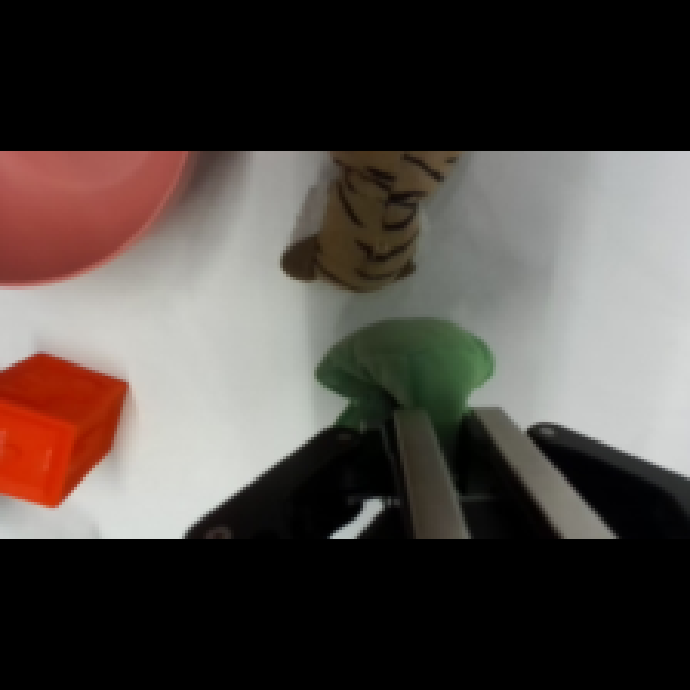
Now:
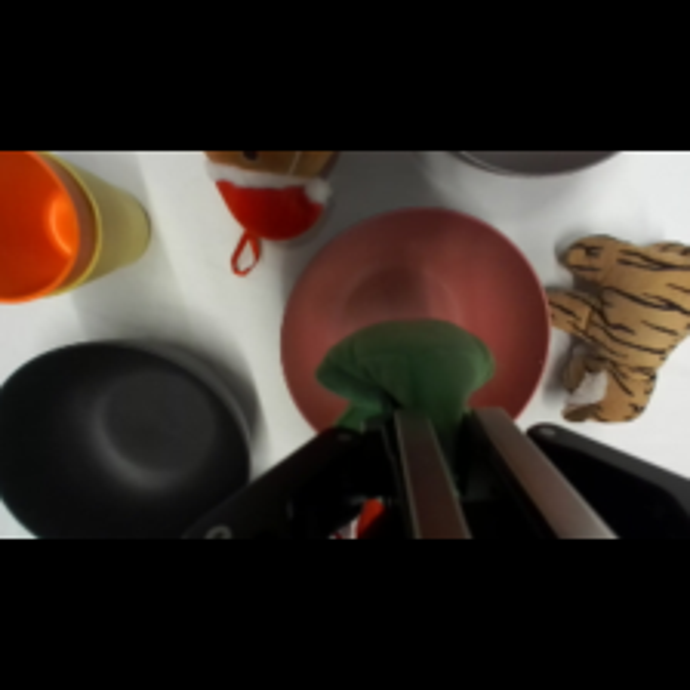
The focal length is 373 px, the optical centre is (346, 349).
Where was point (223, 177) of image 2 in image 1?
out of view
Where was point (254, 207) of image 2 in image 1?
out of view
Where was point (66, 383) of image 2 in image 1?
out of view
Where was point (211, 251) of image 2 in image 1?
out of view
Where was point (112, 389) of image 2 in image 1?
out of view
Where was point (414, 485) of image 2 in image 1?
on the gripper
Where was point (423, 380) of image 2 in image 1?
moved
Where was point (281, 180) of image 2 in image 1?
out of view
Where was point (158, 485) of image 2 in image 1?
out of view
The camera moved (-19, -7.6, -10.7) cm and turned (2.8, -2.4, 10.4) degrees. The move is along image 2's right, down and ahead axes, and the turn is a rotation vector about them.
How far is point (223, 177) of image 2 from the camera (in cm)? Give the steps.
Match in image 1: out of view, so can't triangulate
Depth ≈ 22.2 cm
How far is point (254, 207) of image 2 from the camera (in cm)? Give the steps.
Match in image 1: out of view, so can't triangulate
Depth ≈ 22.4 cm
